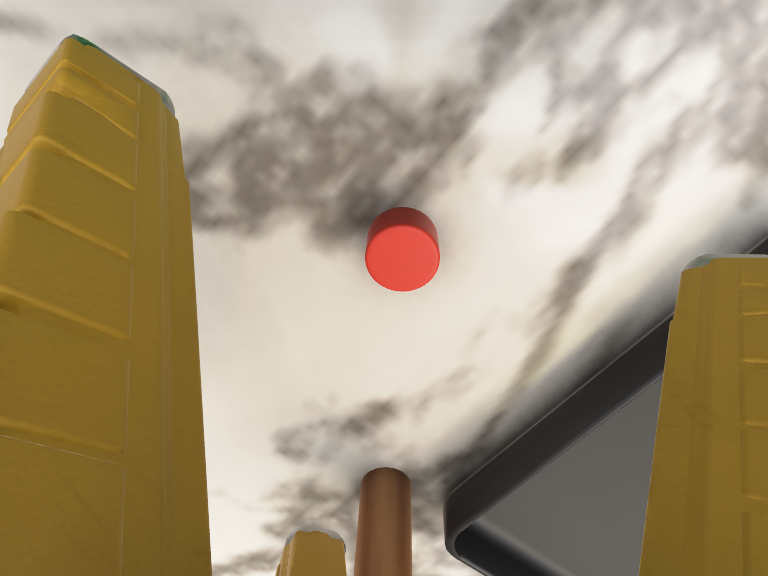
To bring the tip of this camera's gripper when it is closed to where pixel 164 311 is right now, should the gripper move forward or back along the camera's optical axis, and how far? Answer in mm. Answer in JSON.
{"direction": "back", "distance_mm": 62}

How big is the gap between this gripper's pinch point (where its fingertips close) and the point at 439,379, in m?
0.071

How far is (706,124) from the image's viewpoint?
16.1cm

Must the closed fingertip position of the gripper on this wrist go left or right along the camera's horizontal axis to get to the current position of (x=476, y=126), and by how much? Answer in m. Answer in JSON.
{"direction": "right", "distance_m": 0.023}

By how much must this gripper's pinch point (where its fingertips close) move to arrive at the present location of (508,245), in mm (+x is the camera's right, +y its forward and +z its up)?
(34, 43, 23)

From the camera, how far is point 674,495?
0.077 meters

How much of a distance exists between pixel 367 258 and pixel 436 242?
0.019m

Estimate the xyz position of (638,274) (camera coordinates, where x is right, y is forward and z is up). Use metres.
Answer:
(0.073, 0.182, 0.004)

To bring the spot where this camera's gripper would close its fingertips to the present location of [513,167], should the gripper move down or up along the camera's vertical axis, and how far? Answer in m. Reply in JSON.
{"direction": "up", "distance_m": 0.043}

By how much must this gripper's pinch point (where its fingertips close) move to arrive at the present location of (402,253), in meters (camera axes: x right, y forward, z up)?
(0.004, 0.031, 0.020)

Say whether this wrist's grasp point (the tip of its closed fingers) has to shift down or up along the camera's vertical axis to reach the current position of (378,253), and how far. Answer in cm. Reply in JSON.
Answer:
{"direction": "up", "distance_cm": 2.0}

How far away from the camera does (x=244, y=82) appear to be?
0.522 feet

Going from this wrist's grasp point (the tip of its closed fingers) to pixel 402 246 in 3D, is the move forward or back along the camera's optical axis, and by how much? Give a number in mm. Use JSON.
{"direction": "forward", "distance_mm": 30}

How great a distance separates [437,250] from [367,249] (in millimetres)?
18

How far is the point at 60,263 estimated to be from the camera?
0.064m

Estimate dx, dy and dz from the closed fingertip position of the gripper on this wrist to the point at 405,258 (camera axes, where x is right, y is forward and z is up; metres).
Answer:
(0.005, 0.032, 0.019)

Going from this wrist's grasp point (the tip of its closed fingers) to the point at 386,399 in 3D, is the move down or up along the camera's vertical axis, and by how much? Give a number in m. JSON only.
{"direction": "down", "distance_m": 0.026}

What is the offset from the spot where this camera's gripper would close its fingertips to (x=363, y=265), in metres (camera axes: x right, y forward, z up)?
(-0.007, 0.048, 0.017)

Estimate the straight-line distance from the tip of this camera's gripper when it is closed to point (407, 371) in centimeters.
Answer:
6.7

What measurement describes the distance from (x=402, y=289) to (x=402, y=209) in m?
0.022
